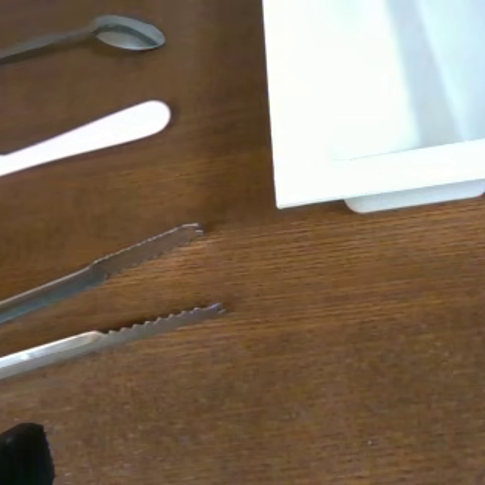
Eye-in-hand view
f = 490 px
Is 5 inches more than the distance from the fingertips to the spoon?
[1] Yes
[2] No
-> 2
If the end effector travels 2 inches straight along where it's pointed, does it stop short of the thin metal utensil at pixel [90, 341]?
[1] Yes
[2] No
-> 1
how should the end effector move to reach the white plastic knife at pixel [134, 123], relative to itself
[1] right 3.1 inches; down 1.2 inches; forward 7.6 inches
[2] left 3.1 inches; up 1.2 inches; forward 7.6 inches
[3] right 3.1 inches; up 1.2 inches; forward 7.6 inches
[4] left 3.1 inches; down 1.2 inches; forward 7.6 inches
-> 2
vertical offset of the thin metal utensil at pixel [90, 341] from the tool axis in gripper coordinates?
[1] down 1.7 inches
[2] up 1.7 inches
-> 1
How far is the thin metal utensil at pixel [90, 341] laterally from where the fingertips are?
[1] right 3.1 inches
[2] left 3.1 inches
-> 2
